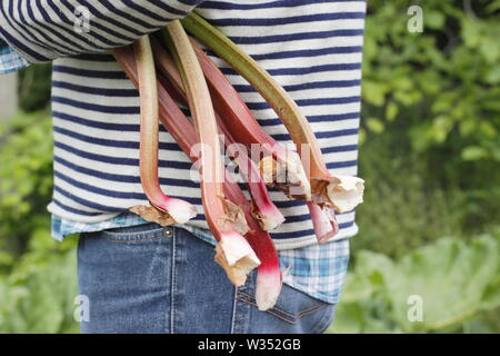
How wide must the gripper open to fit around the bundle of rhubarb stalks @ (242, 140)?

Approximately 0.8 ft

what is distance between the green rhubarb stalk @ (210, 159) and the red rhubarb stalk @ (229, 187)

Approximately 0.2 ft

